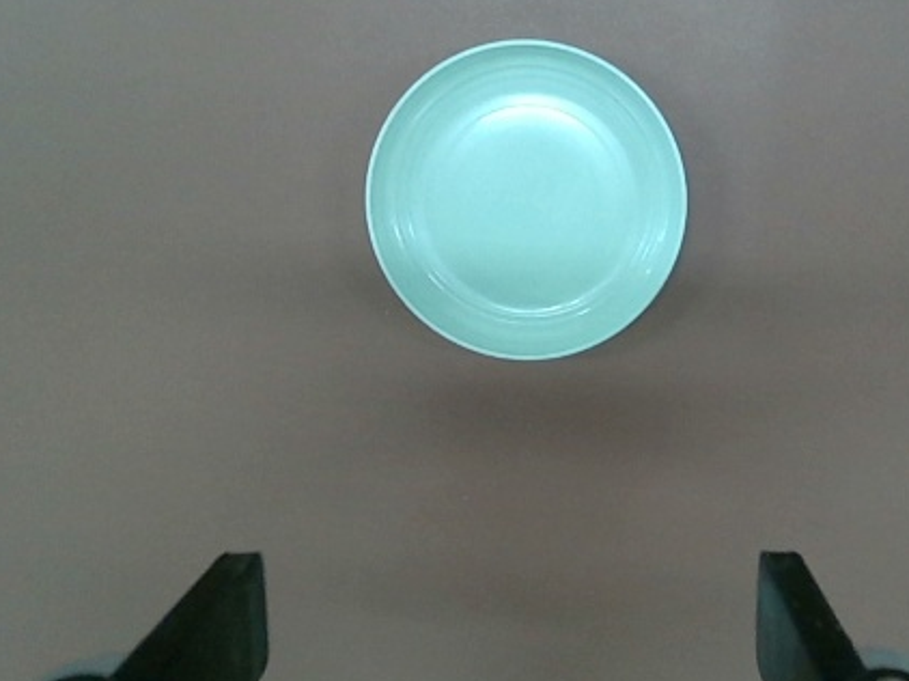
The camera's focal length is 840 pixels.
- the round pale mint-green plate located at (524, 203) distance along gripper axis: 0.375 metres.
